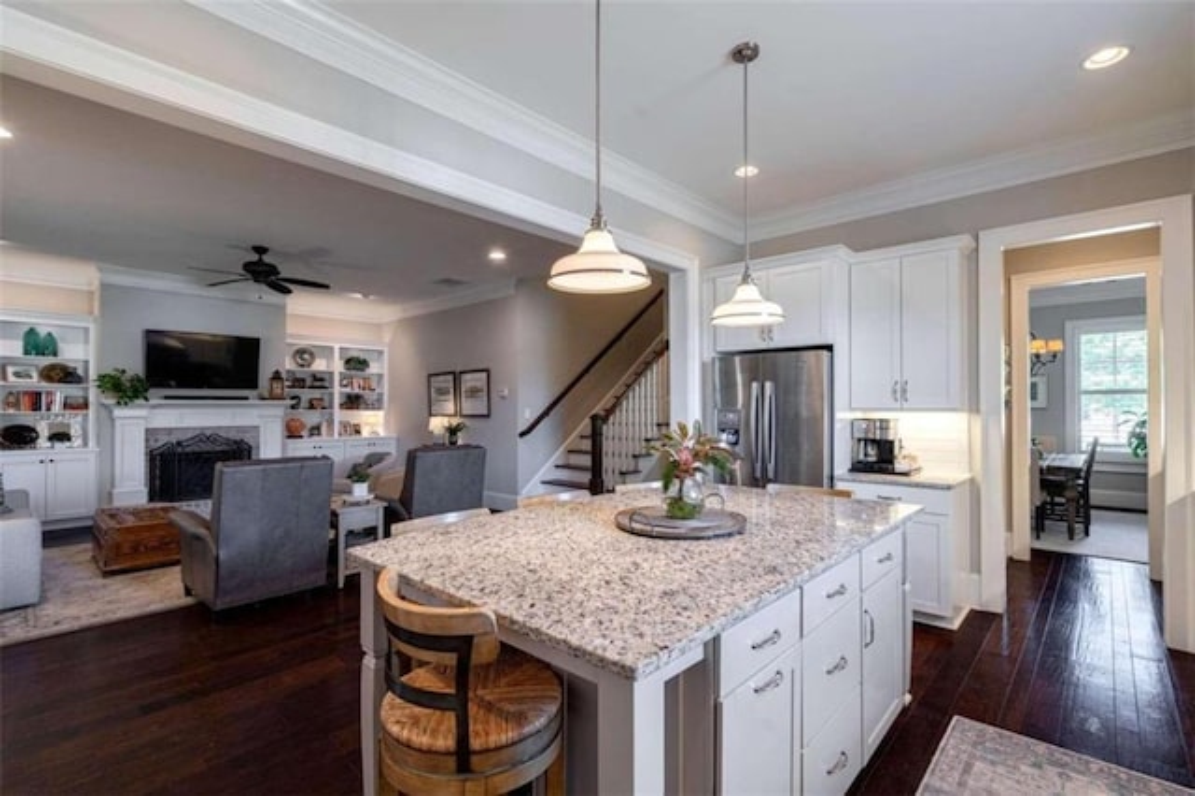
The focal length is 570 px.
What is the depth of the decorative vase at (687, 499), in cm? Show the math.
Opposite edges: (685, 476), (685, 519)
Actual span ~ 16.8 cm
Span in the image = 519 - 476 = 43 px
Depth = focal length * actual span / span in the image = 570 * 16.8 / 43 = 222.7 cm
